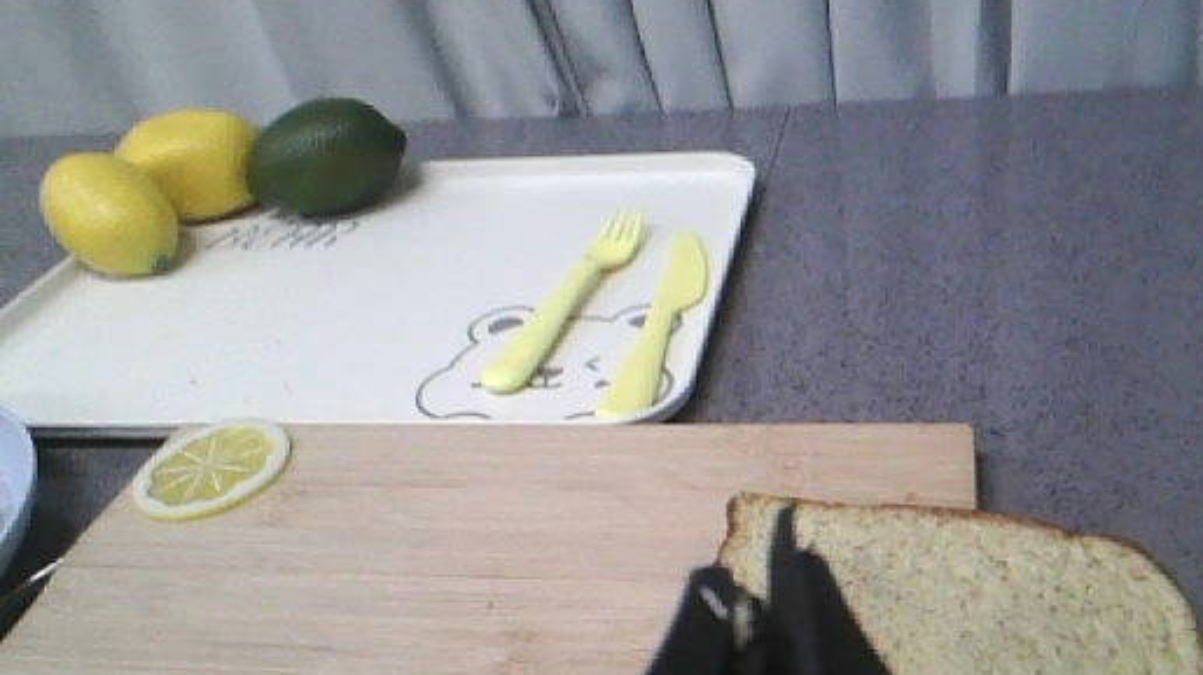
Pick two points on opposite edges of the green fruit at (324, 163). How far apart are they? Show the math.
Real size ≈ 7.0 cm
Edge pixels: (310, 217), (342, 99)
Apparent size = √((342 - 310)² + (217 - 99)²) = 122 px
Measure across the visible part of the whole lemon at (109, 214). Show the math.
Real size ≈ 6.5 cm
Edge pixels: (109, 155), (109, 274)
Apparent size = 274 - 155 = 119 px
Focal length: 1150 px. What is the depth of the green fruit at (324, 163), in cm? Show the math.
Depth = focal length × real size / apparent size = 1150 × 7.0 / 122 = 66.0 cm
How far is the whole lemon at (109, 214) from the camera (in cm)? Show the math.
Depth = focal length × real size / apparent size = 1150 × 6.5 / 119 = 62.8 cm
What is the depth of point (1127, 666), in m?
0.316
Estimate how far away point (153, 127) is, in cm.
66.7
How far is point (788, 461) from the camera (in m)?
0.426
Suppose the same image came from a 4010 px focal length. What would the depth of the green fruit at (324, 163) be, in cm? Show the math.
Depth = focal length × real size / apparent size = 4010 × 7.0 / 122 = 230.1 cm
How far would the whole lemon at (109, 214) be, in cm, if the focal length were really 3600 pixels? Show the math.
Depth = focal length × real size / apparent size = 3600 × 6.5 / 119 = 196.6 cm
